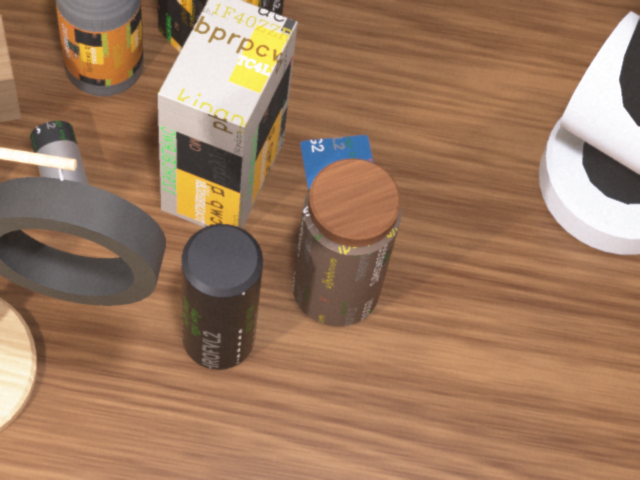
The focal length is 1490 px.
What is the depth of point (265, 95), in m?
1.00
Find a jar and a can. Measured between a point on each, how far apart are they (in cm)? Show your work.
Jar: at (345, 241), depth ≈ 97.3 cm
Can: at (220, 295), depth ≈ 95.7 cm
Difference in the image plane ≈ 8.8 cm
Depth difference = 97.3 − 95.7 = 1.6 cm
Straight-line distance = √(difference in the image plane² + depth difference²) = √(8.8² + 1.6²) = 8.9 cm
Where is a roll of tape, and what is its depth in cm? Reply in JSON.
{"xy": [85, 221], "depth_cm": 76.2}
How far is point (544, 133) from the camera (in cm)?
118.6
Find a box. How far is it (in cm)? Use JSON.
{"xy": [224, 112], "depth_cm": 97.8}
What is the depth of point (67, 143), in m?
1.11
